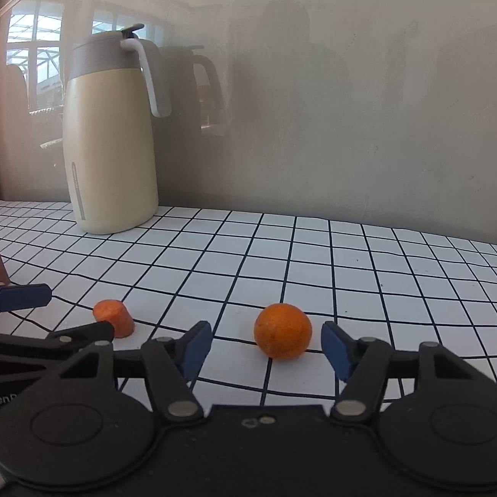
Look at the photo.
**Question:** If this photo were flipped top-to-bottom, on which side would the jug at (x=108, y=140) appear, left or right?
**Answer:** left

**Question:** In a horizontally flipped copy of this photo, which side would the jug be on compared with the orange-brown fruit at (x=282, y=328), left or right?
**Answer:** right

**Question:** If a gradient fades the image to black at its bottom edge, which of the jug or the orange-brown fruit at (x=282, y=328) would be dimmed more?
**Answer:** the orange-brown fruit

